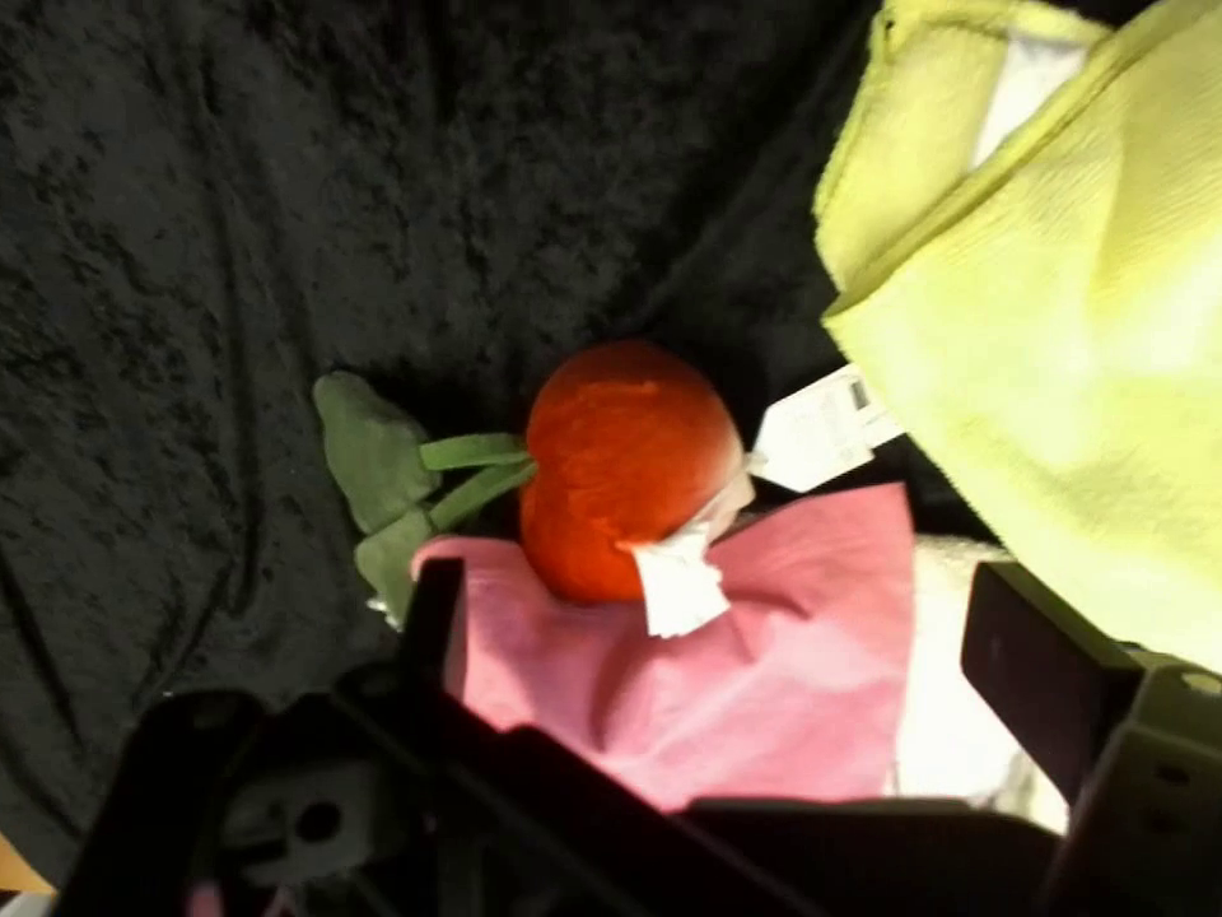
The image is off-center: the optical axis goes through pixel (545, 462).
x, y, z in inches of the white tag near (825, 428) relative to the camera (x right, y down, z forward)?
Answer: (3.6, -0.5, 11.9)
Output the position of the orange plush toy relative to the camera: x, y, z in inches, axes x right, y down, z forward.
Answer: (1.0, -0.4, 10.5)
